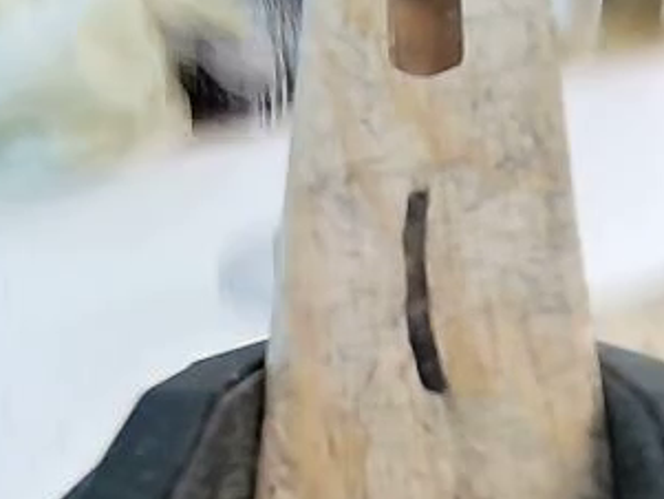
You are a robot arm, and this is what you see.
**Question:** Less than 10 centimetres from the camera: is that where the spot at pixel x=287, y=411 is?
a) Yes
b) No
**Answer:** a) Yes

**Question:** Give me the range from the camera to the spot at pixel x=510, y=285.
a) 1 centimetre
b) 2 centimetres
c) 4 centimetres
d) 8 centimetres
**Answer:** d) 8 centimetres

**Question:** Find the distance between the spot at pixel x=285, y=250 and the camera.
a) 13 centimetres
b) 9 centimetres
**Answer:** b) 9 centimetres

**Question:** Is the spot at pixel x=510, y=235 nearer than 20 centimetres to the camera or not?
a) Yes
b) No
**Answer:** a) Yes

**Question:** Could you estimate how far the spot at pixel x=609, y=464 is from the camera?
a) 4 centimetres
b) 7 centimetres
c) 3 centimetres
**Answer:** b) 7 centimetres

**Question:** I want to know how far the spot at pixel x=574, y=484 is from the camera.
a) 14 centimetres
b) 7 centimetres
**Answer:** b) 7 centimetres

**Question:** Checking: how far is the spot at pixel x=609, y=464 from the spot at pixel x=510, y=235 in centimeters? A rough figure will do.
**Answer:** 3 centimetres.

